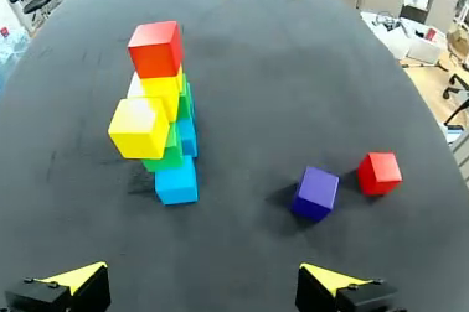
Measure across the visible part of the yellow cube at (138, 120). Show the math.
Physical size ≈ 4.0 cm
Edges: (137, 158), (139, 98)
Apparent size = √((139 − 137)² + (158 − 98)²) = 60 px
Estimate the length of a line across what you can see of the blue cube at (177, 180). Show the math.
Physical size ≈ 3.1 cm
Edges: (156, 184), (195, 178)
Apparent size = √((195 − 156)² + (184 − 178)²) = 39 px
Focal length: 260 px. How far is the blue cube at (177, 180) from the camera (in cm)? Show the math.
Distance = focal length × physical size / apparent size = 260 × 3.1 / 39 = 20.7 cm
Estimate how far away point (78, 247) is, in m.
0.21
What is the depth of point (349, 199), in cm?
21.2
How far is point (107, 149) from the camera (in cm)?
26.5
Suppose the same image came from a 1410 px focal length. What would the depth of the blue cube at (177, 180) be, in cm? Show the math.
Distance = focal length × physical size / apparent size = 1410 × 3.1 / 39 = 112.1 cm
